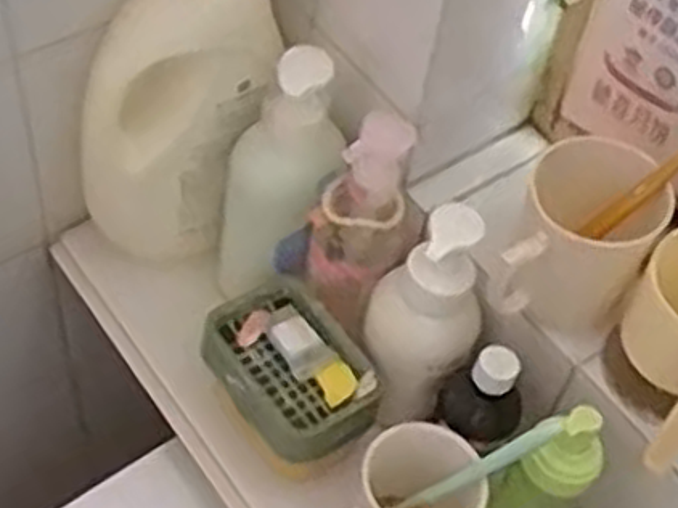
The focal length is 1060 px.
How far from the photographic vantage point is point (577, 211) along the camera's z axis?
0.666 m

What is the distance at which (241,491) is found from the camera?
0.760 m

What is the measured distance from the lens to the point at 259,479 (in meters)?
0.775

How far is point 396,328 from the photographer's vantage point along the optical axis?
0.739m

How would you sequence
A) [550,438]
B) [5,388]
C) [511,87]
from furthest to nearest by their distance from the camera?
[5,388], [511,87], [550,438]

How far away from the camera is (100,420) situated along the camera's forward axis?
1.048m

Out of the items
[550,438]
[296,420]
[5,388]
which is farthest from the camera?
[5,388]

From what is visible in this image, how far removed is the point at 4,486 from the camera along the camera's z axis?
103.8 cm

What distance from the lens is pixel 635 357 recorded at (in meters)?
0.638

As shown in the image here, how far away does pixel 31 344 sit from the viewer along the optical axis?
94.4 centimetres

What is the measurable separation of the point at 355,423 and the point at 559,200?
0.654 feet

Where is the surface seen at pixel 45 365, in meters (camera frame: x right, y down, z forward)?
(-0.274, 0.104, 0.972)

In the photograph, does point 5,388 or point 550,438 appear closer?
point 550,438

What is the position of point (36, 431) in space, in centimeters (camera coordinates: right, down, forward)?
(-29.7, 17.4, 101.8)

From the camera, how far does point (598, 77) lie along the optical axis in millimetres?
727

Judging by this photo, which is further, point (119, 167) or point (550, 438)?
point (119, 167)

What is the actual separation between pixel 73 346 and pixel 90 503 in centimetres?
25.4

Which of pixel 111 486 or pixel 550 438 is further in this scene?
pixel 111 486

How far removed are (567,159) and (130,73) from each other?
0.952ft

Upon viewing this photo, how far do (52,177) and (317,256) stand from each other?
0.738ft

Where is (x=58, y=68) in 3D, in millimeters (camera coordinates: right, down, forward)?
(-199, -131, 751)

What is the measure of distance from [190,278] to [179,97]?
7.23 inches

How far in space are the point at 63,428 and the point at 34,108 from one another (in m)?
0.389
